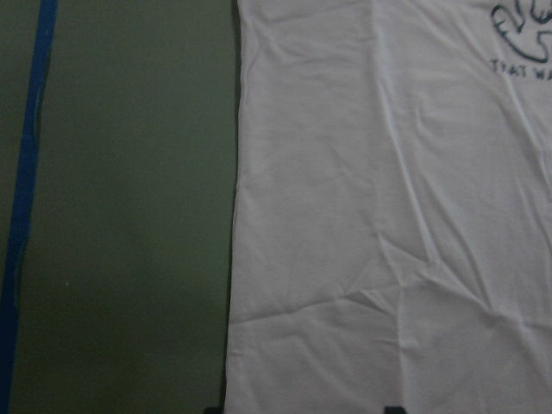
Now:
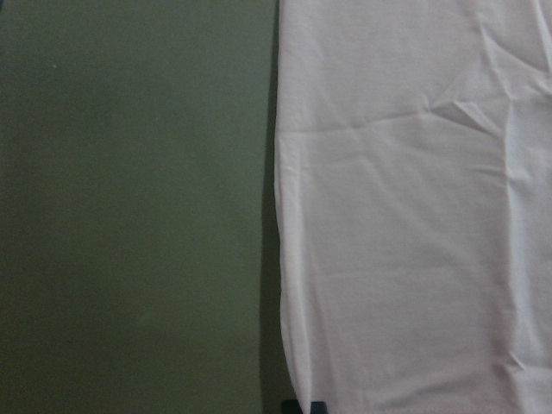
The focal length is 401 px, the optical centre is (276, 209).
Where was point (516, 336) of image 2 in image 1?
out of view
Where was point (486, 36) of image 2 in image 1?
[382, 240]
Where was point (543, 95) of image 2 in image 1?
[425, 281]
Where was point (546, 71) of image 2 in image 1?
[426, 261]
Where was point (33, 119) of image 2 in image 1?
[50, 324]
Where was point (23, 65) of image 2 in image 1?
[44, 282]
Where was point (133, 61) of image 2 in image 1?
[126, 275]
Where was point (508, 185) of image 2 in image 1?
[401, 353]
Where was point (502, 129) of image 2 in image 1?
[395, 310]
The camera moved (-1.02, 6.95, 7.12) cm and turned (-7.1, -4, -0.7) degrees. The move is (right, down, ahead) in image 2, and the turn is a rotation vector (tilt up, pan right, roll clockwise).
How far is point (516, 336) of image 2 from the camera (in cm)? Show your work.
Match in image 1: out of view, so can't triangulate
Estimated depth ≈ 17.7 cm
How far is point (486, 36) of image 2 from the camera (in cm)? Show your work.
Match in image 1: (382, 240)
Lens distortion: small
Corrected for the turn = (382, 240) rotated by (7.1, 4, 0.7) degrees = (412, 192)
Disparity in y = 192 − 36 = 156 px
Pixels from centre = 192 − 209 = -17 px
Depth = (focal length × move down − pixels from centre × move ahead) ÷ disparity = (401 × 6.95 − (-17) × 7.12) ÷ 156 = (2786.95 − (-121.04)) ÷ 156 = 2907.99 ÷ 156 = 18.6 cm
